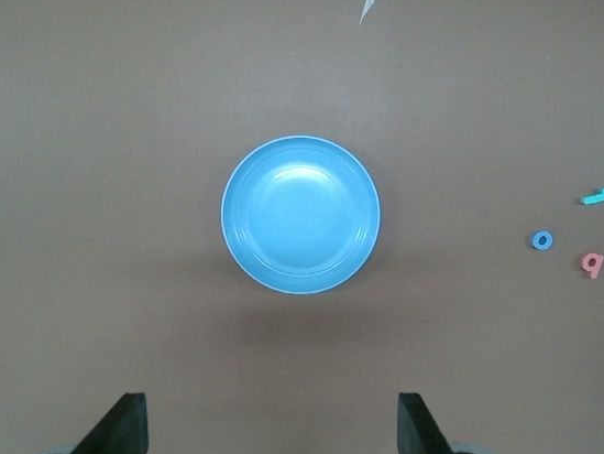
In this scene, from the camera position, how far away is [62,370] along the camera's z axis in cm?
59.0

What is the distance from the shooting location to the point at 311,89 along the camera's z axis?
1.758ft

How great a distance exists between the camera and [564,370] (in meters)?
0.578

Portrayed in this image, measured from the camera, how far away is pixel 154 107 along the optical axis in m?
0.541

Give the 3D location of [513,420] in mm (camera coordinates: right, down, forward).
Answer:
(298, 272, 589)

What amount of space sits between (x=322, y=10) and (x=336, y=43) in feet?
0.137

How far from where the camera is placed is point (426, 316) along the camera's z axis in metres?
0.571

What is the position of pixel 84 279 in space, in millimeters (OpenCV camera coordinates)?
(-295, 71, 572)

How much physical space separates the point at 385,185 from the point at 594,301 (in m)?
0.324

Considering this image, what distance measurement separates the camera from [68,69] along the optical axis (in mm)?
537

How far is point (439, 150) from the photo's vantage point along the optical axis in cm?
54.3

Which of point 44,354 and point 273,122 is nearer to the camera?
point 273,122

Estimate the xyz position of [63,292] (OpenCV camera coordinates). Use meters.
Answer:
(-0.326, 0.090, 0.575)

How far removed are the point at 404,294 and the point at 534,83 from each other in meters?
0.310

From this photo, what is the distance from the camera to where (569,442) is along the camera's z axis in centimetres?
59.2

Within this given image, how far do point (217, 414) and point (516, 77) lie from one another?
0.596 meters

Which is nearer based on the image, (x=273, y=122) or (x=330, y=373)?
(x=273, y=122)

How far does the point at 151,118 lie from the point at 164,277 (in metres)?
0.207

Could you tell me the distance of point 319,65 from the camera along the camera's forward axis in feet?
1.744

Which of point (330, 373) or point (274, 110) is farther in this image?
point (330, 373)

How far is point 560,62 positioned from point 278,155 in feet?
1.195
